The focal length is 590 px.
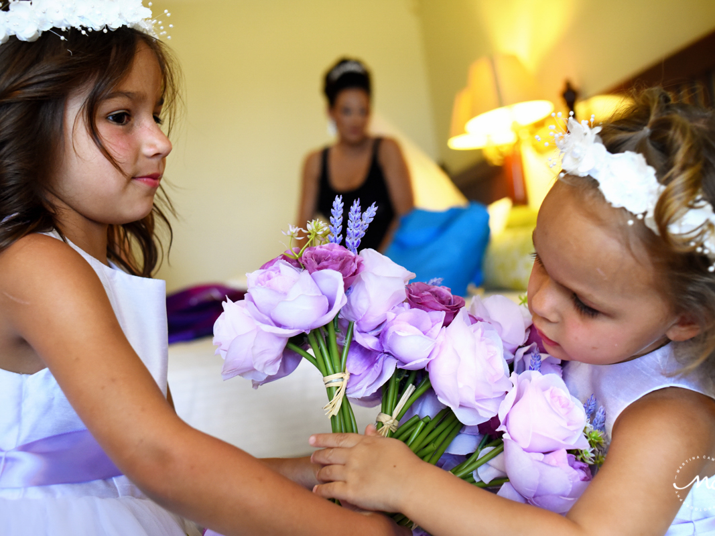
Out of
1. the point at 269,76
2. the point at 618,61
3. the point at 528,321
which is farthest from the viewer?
the point at 269,76

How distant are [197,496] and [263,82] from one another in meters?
4.52

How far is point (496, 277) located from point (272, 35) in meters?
3.24

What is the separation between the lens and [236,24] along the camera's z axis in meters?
4.72

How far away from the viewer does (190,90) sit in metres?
4.69

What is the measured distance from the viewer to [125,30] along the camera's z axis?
887 mm

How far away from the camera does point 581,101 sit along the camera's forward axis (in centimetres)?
267

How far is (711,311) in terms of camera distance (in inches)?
26.0

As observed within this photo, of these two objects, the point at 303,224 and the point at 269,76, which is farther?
the point at 269,76

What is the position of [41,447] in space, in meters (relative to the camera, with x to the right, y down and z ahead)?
(-0.41, 0.23, 0.76)

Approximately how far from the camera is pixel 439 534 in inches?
23.9

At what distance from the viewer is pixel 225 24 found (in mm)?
4723

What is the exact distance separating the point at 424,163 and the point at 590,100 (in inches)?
73.4

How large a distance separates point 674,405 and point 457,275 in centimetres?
148

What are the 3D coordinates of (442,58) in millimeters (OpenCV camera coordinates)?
(640, -1573, 4431)

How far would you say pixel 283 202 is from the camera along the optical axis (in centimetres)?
481

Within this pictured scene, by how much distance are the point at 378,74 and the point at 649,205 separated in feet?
14.4

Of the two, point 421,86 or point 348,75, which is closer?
point 348,75

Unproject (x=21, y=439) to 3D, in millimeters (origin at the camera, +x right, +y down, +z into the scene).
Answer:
(-429, 219, 756)

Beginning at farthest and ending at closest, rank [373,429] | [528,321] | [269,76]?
[269,76] > [528,321] > [373,429]

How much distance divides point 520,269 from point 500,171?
1.39 metres

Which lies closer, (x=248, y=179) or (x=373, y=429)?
(x=373, y=429)

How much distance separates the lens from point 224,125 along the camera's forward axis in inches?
185
